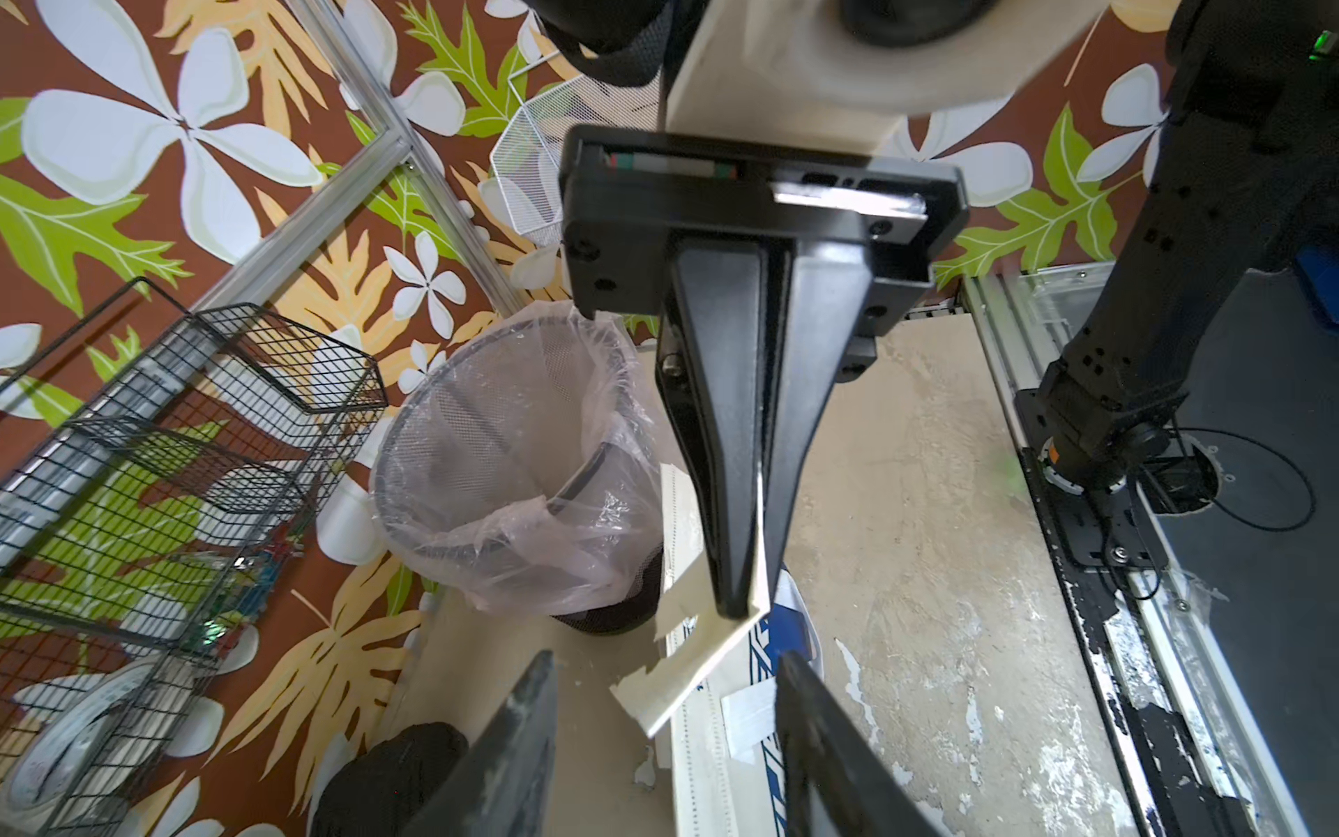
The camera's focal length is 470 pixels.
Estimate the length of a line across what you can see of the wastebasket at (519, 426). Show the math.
Actual size ≈ 26.2 cm
Opposite edges: (514, 611), (523, 310)
Size in the image = sqrt((523 - 514)^2 + (611 - 310)^2) = 301 px
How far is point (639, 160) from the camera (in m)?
0.108
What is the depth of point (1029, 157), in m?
0.544
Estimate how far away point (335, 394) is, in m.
0.560
